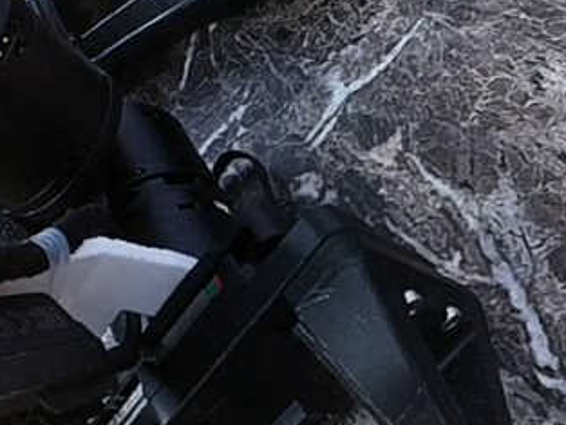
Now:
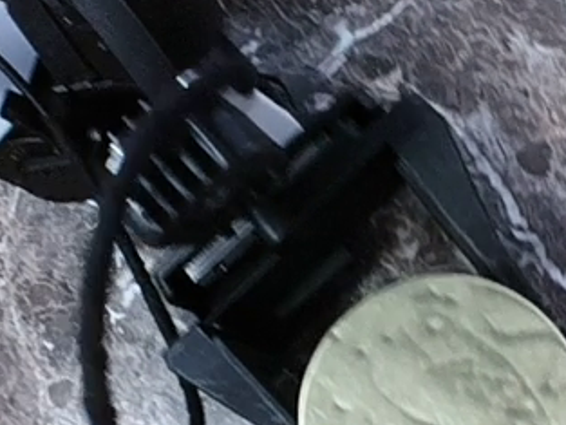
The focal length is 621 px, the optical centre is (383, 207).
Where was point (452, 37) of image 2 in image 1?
[467, 79]
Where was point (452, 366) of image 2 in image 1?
out of view
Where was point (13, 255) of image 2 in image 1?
hidden
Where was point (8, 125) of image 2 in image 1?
out of view
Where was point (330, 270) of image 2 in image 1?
out of view
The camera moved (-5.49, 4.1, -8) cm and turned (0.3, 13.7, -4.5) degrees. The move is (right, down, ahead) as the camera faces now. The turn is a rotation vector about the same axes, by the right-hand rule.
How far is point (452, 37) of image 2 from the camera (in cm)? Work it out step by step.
In image 1: (467, 79)
Lens distortion: small
Without the rotation = (467, 79) rotated by (-0.3, -13.7, 4.5) degrees = (328, 84)
Parallax in x = 328 − 452 = -124 px
Pixels from centre = 328 − 383 = -55 px
Depth = (focal length × move right − pixels from centre × move ahead) / parallax = (621 × (-5.49) − (-55) × (-8)) / (-124) = (-3409.29 − 440) / (-124) = -3849.29 / (-124) = 31.0 cm
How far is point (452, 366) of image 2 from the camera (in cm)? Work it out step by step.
In image 1: out of view, so can't triangulate
Depth by eye ≈ 16.9 cm
